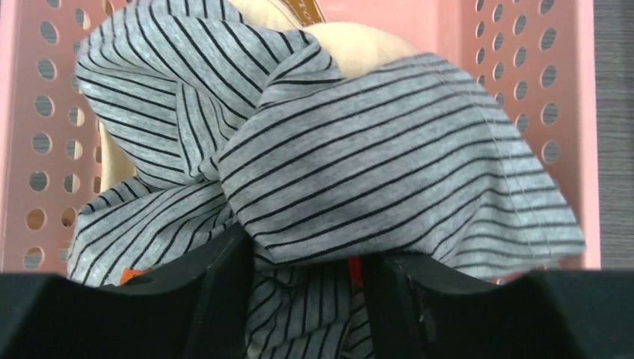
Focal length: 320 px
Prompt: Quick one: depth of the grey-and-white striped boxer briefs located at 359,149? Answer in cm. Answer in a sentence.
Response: The scene depth at the grey-and-white striped boxer briefs located at 359,149 is 9.4 cm.

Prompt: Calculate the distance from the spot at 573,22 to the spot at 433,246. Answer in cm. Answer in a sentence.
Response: The spot at 573,22 and the spot at 433,246 are 9.7 cm apart.

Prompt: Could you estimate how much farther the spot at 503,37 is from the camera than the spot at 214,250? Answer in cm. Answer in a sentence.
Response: Along the optical axis, the spot at 503,37 is offset behind the spot at 214,250 by 5.4 cm.

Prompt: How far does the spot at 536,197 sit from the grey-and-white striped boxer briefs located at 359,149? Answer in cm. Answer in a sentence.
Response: Measured in 3D, the distance from the grey-and-white striped boxer briefs located at 359,149 to the spot at 536,197 is 6.3 cm.

